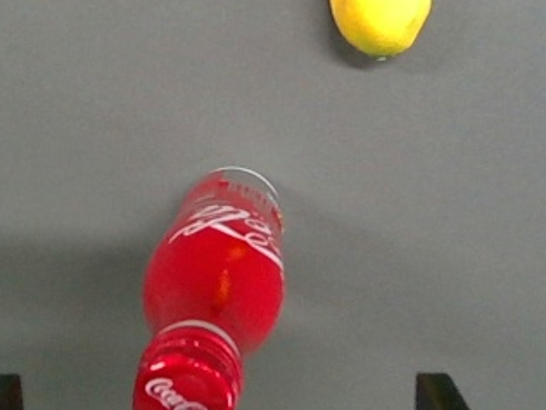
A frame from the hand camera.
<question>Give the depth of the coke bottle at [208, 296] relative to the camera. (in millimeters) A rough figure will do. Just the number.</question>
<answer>210</answer>
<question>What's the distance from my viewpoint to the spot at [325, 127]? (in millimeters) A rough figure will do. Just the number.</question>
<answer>343</answer>
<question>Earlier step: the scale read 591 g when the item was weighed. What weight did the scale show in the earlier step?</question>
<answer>591 g</answer>
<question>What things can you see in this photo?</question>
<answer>A red Coca-Cola bottle, a lemon, and dark gripper tips on a grey surface.</answer>
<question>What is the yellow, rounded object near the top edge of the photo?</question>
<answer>It looks like a lemon.</answer>
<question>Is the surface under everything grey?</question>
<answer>Yes, it's grey.</answer>
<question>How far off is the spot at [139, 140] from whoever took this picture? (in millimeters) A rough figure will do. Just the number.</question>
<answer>344</answer>
